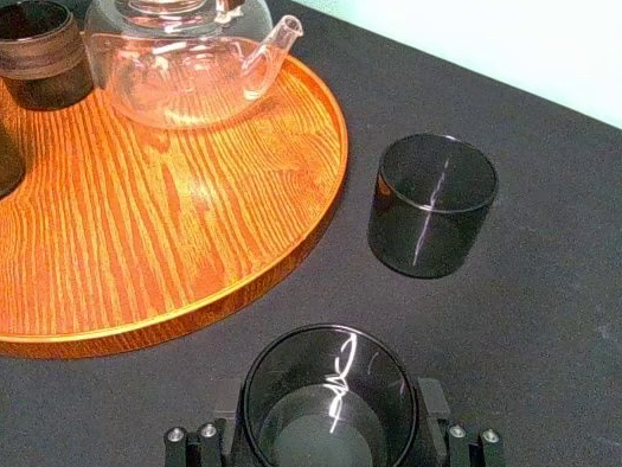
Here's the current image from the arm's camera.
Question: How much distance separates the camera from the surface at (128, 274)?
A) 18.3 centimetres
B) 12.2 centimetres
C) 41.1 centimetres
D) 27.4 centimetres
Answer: D)

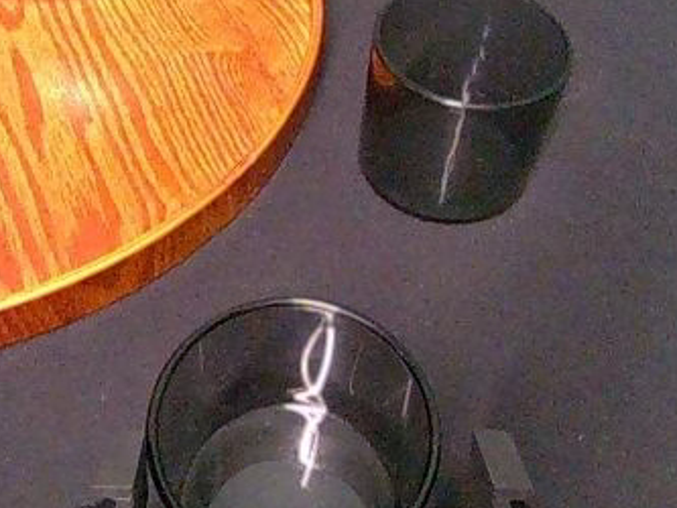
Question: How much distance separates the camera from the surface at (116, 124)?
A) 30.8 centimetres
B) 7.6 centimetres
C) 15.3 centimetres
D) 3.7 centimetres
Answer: A)

